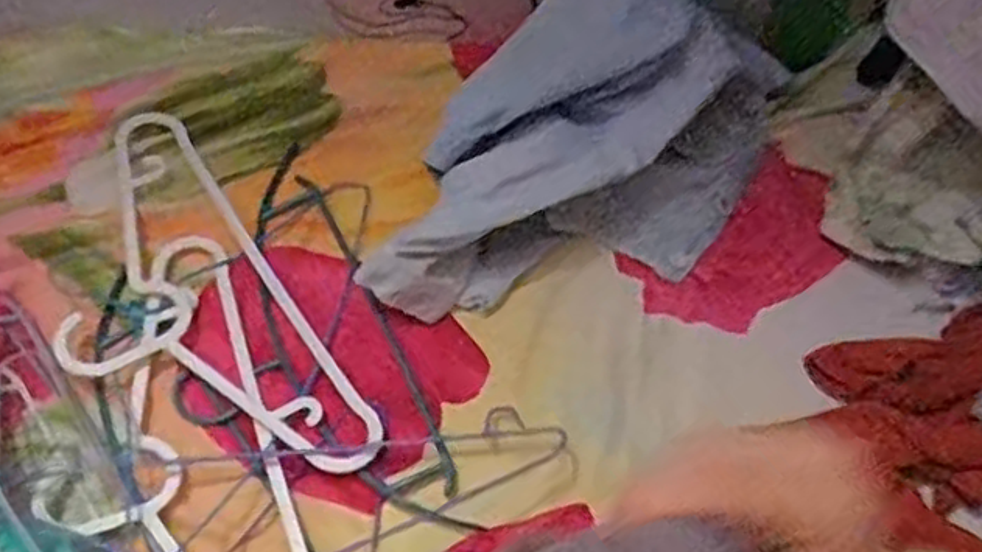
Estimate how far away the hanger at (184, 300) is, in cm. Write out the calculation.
Edges: (119, 122), (355, 473)
True size ≈ 33.2 cm
Apparent size = sqrt((355 - 119)^2 + (473 - 122)^2) = 423 px
Focal length ≈ 930 px
Depth = focal length * true size / apparent size = 930 * 33.2 / 423 = 73.0 cm
